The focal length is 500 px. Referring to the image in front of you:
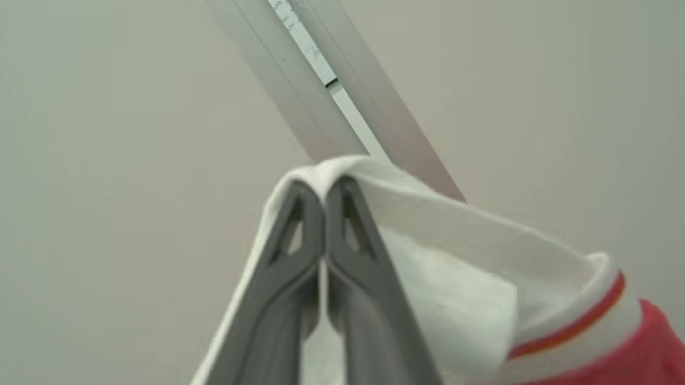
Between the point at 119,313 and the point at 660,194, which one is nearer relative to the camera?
the point at 660,194

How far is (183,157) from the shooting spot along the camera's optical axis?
1.055ft

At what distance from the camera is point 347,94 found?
32.5cm

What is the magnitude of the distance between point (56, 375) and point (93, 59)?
266 mm

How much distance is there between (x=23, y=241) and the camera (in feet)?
1.224

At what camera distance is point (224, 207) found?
32.5 centimetres

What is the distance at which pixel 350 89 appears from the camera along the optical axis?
324 mm

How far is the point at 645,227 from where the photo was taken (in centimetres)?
27.8

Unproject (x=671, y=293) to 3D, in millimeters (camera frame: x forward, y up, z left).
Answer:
(285, -54, -177)

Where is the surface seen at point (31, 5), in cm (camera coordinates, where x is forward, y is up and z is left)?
(31.4, 12.7, 21.2)

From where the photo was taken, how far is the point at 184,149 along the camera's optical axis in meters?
0.320

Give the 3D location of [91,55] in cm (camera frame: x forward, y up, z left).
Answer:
(31.5, 9.1, 16.8)

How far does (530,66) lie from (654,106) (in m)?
0.063

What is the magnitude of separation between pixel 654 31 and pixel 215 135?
0.813 ft

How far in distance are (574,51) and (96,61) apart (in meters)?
0.288

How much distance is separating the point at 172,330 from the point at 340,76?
0.218 meters

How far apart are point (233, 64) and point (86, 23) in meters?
0.108

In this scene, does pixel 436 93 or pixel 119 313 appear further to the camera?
pixel 119 313

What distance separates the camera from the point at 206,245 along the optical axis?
33.6cm

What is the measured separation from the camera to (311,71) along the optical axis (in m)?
0.313

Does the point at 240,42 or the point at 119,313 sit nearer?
the point at 240,42
